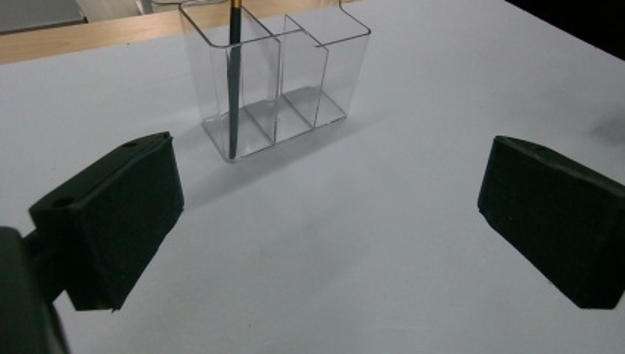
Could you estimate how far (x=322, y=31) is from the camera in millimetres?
282

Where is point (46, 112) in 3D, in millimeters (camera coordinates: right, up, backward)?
(-224, 54, -267)

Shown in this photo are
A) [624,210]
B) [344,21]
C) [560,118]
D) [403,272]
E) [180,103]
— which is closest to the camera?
[624,210]

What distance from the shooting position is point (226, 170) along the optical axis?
253mm

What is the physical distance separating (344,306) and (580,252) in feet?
0.49

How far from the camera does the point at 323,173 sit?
0.861ft

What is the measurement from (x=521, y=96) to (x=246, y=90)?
332 mm

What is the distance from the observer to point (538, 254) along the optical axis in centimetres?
7.5

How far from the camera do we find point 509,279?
22.2 cm

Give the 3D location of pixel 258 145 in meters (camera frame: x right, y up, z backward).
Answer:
(-0.044, 0.026, -0.259)

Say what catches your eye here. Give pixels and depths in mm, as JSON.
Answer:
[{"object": "brush", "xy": [233, 89], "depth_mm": 204}, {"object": "organizer", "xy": [310, 73], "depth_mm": 233}]

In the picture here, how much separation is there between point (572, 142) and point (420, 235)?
0.23m

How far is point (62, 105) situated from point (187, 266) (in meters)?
0.20

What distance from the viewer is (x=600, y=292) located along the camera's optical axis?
6.5 cm

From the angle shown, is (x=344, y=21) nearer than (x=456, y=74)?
Yes

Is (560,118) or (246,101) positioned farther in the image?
(560,118)

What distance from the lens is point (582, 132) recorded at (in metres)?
0.34

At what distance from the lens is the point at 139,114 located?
0.28 metres
